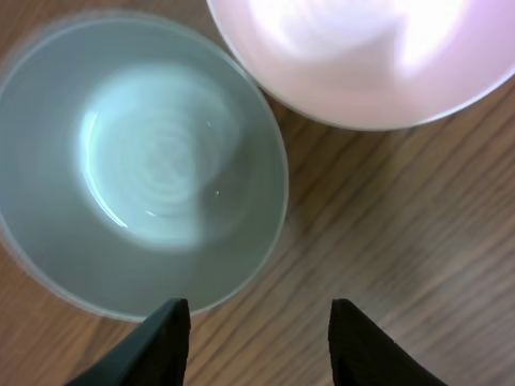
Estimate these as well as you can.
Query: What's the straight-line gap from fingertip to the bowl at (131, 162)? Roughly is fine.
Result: Around 11 centimetres
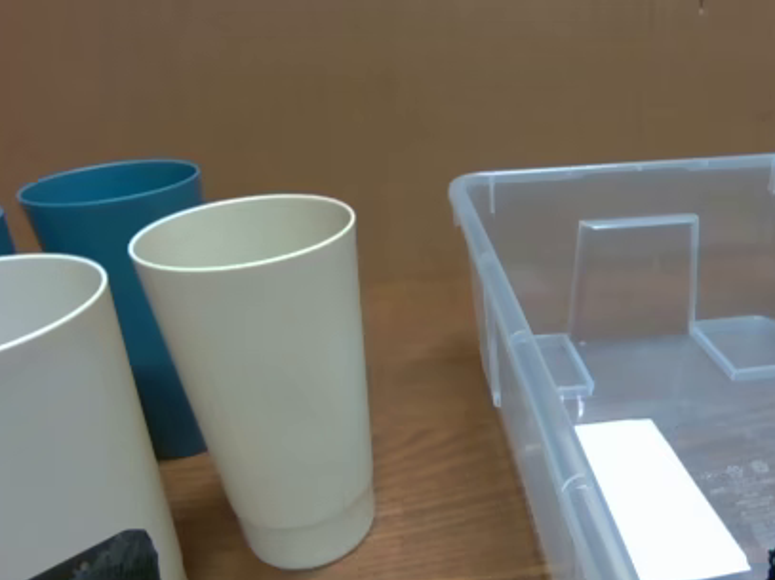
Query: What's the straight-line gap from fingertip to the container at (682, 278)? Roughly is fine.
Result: Around 41 centimetres
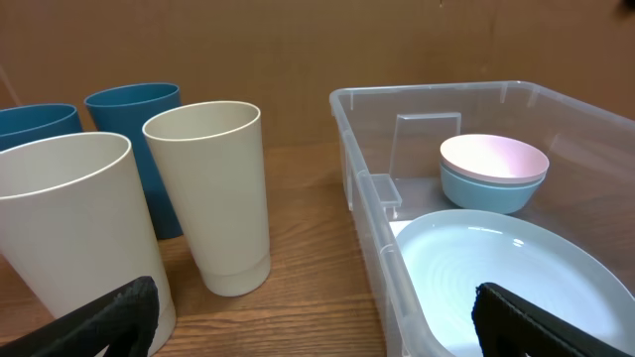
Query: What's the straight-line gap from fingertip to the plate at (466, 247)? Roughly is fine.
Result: Around 28 centimetres
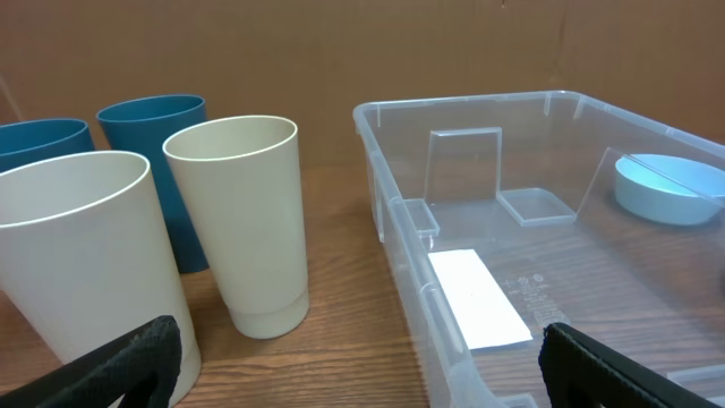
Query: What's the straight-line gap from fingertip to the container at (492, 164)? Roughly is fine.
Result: Around 41 centimetres
